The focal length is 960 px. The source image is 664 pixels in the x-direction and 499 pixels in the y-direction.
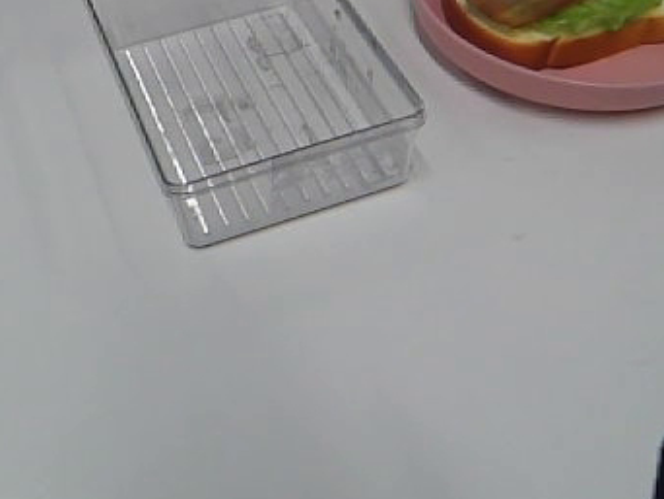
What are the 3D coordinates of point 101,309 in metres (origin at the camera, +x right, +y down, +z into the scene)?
(-0.109, 0.028, 0.449)

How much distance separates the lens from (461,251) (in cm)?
46.9

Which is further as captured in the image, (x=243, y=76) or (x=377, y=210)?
(x=243, y=76)

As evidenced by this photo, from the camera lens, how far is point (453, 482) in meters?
0.388

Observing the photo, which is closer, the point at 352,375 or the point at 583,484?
the point at 583,484

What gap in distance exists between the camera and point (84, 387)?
42.0 cm

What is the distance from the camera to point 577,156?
510 mm

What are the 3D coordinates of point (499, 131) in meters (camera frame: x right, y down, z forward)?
(0.091, -0.064, 0.525)

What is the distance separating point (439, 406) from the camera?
41.2cm

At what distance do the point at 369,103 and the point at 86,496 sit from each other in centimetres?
25.6

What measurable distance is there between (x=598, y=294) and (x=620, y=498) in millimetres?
103

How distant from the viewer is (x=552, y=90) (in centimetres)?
51.5

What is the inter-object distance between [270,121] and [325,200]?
0.074 m

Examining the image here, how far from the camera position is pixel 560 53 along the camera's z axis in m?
0.541

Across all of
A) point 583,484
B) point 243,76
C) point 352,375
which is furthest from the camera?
point 243,76

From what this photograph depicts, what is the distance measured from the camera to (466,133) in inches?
20.65

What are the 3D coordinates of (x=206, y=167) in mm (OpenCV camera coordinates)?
(-67, -44, 510)

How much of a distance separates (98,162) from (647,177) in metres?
0.288

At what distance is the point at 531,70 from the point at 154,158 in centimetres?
22.8

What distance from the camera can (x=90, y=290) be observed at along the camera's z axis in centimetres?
45.6

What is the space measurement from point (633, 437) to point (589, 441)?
0.060 ft

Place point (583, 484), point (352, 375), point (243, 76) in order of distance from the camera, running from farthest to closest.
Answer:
point (243, 76) → point (352, 375) → point (583, 484)

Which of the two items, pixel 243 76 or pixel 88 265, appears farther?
pixel 243 76
